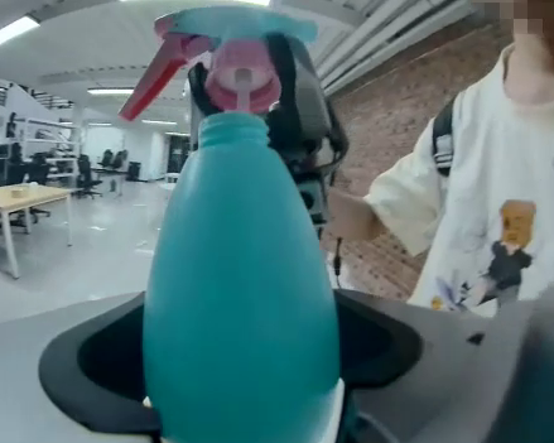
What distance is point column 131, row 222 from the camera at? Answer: Around 109.9 in
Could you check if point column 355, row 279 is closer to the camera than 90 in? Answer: Yes
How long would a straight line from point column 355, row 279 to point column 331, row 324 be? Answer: Around 80.5 in
